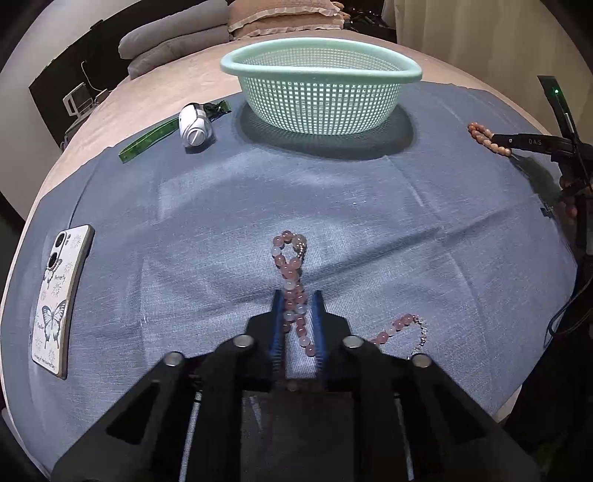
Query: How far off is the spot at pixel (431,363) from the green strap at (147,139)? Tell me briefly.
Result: Just about 33.7 cm.
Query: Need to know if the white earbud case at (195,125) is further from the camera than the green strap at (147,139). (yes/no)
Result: no
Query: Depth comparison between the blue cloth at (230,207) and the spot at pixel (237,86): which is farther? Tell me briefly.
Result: Probably the spot at pixel (237,86).
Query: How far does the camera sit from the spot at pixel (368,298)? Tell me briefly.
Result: 12.1 cm from the camera.
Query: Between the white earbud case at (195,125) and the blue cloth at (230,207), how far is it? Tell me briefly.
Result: I'd say 11.0 cm.
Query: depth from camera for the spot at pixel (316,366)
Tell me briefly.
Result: Looks like 10.7 cm.
